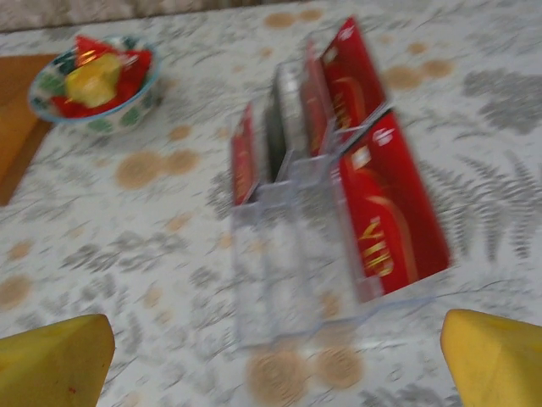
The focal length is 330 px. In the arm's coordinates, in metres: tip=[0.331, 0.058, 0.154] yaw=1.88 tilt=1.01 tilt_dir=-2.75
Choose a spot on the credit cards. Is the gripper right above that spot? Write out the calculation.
Credit cards: pixel (389, 212)
Where the gripper would land: (303, 376)
Gap right in the image ≈ 0.050 m
Gap up in the image ≈ 0.062 m
Image right, in the arm's axes = (cos(yaw), sin(yaw)) = (cos(1.88), sin(1.88)) = (-0.304, 0.953)
Image up, in the arm's axes = (-sin(yaw), cos(yaw)) = (-0.953, -0.304)
Move = gap right × image right + gap up × image up = 0.050 × (-0.304, 0.953) + 0.062 × (-0.953, -0.304) = (-0.074, 0.029) m
Goal = tip + move = (0.331, 0.058) + (-0.074, 0.029) = (0.257, 0.087) m
Distance to move = √((-0.074)² + 0.029²) = 0.079 m
Lined up (within 0.02 m)? 0.079 ≥ 0.02, so no
